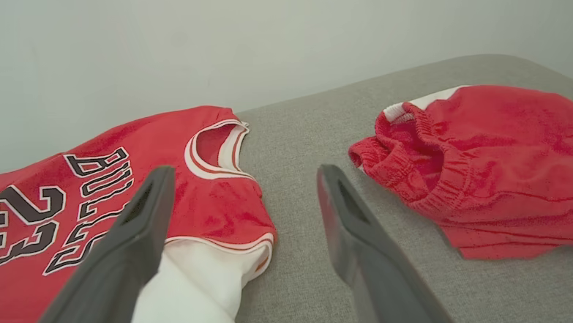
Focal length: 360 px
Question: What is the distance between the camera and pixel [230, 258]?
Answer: About 0.235 m

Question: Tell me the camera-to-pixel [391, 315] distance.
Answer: About 0.069 m

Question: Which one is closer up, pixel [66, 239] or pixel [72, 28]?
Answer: Pixel [66, 239]

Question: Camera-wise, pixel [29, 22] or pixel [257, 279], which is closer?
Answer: Pixel [257, 279]

